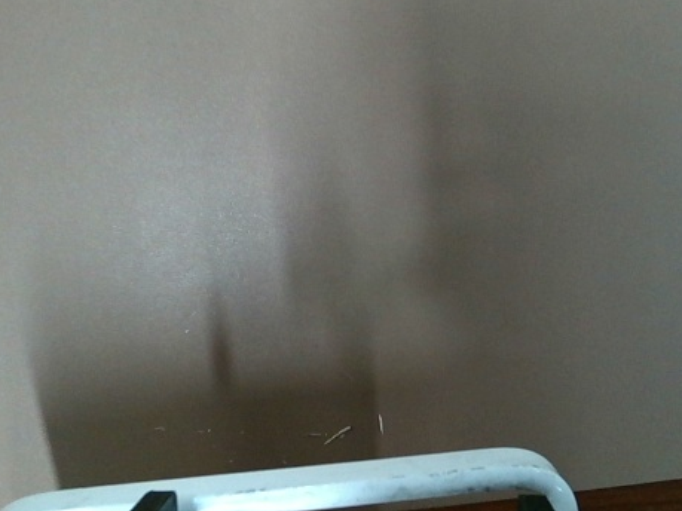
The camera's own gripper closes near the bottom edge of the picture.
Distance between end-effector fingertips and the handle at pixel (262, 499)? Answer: 2.7 centimeters
